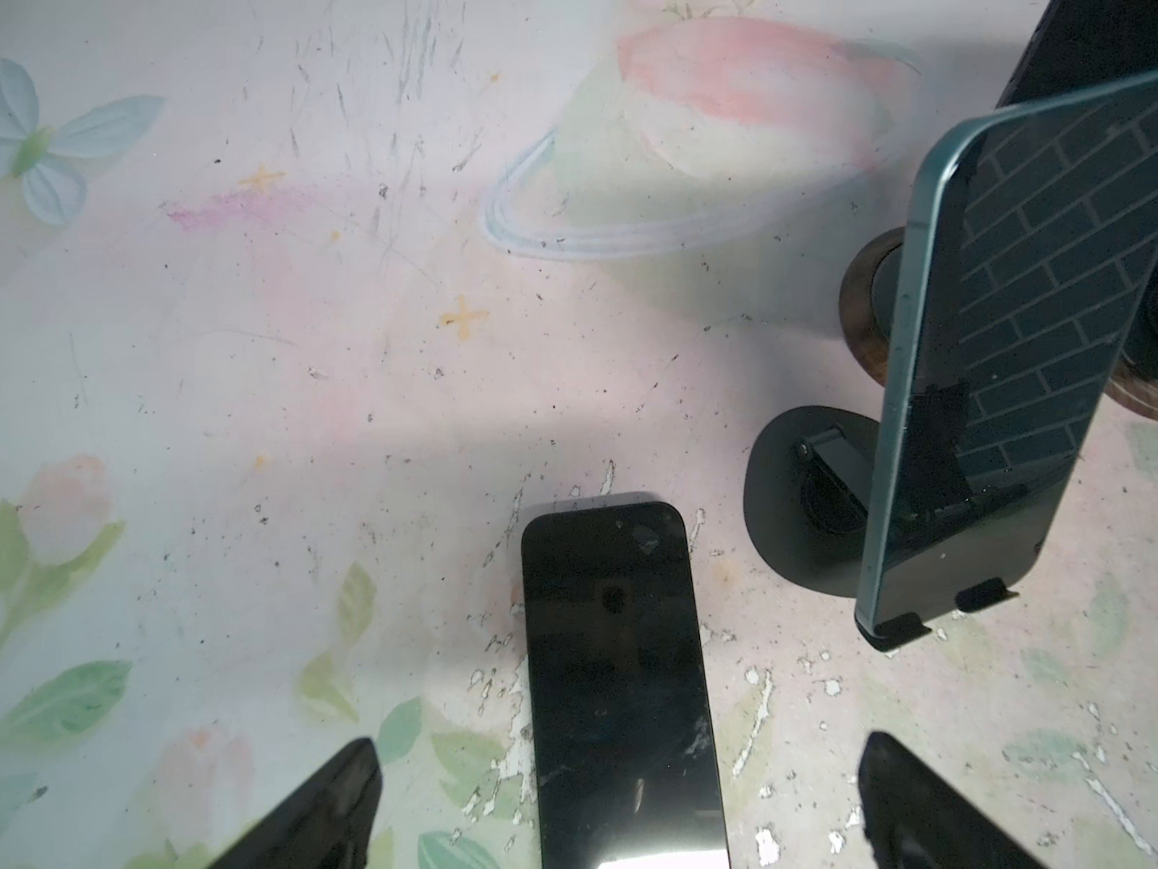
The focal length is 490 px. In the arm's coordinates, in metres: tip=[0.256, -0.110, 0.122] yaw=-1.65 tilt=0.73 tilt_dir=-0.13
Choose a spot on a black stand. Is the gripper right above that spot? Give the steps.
Black stand: at (789, 497)
Spot straight below the gripper: (598, 685)
Error right in the image: about 0.088 m
Error up in the image: about 0.074 m
Image right, in the arm's axes = (cos(yaw), sin(yaw)) = (cos(-1.65), sin(-1.65)) = (-0.079, -0.997)
Image up, in the arm's axes = (-sin(yaw), cos(yaw)) = (0.997, -0.079)
Move = error right * image right + error up * image up = 0.088 * (-0.079, -0.997) + 0.074 * (0.997, -0.079) = (0.067, -0.094) m
Target = tip + move = (0.256, -0.110) + (0.067, -0.094) = (0.323, -0.204) m
Distance to move = sqrt(0.067^2 + (-0.094)^2) = 0.115 m
Lined up (within 0.02 m)? 0.115 >= 0.02, so no
